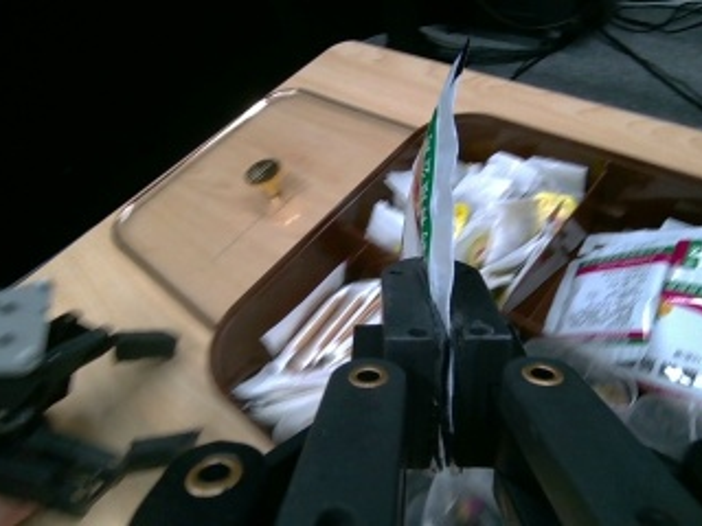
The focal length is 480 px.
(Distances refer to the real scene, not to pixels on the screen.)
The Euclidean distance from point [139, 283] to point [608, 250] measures 14.3 inches.
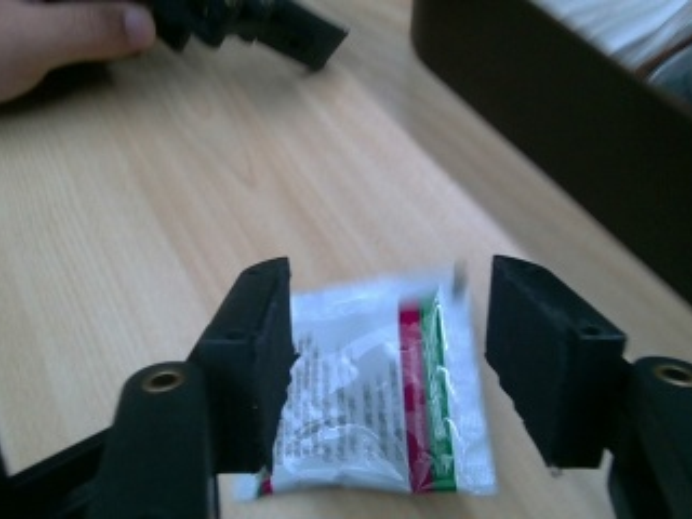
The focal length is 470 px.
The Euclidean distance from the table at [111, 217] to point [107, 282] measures 1.2 inches.
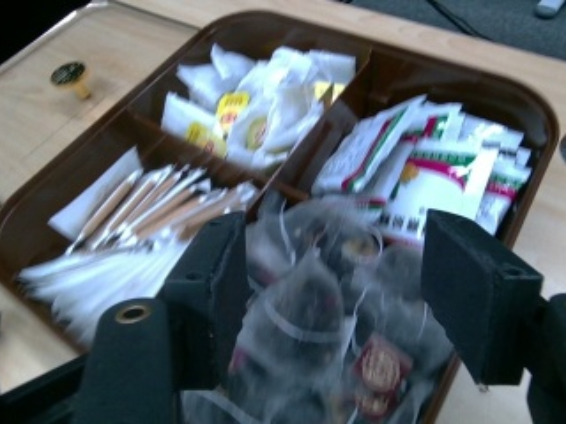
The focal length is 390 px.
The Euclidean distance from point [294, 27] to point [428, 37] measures 5.3 inches.
